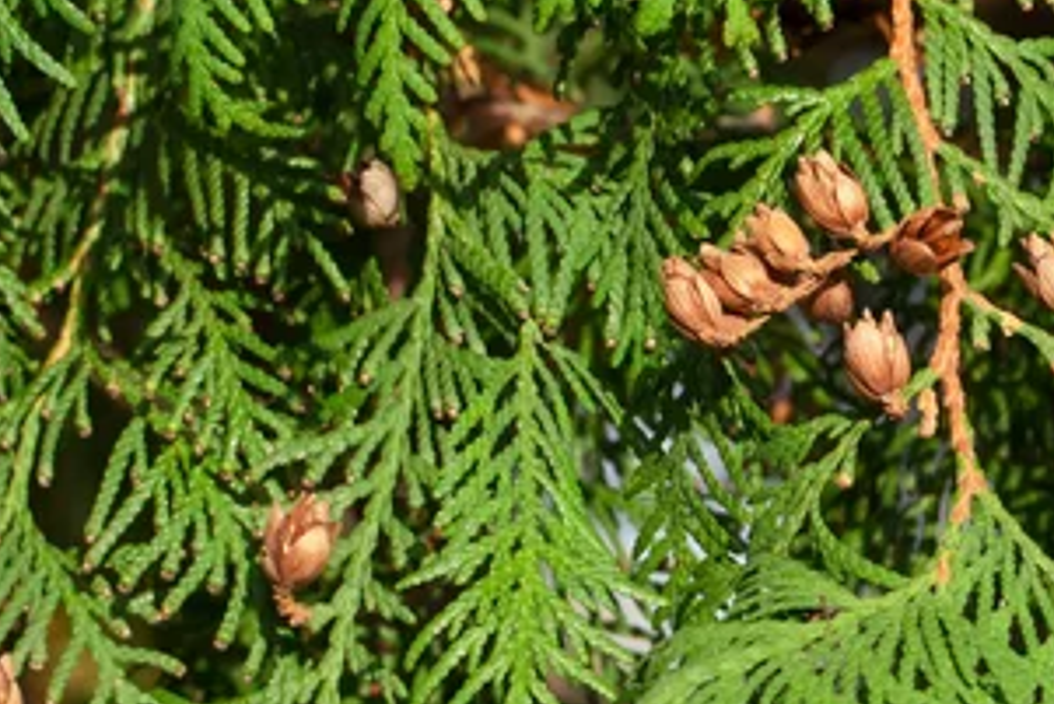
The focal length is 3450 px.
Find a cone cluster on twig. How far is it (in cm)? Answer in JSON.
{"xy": [814, 274], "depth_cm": 31.7}
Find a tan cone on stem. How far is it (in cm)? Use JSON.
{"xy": [295, 551], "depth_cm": 32.3}
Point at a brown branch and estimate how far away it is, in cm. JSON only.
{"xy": [926, 120], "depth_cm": 33.0}
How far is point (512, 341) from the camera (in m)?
0.34
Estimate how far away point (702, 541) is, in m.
0.33
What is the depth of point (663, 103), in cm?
33.8
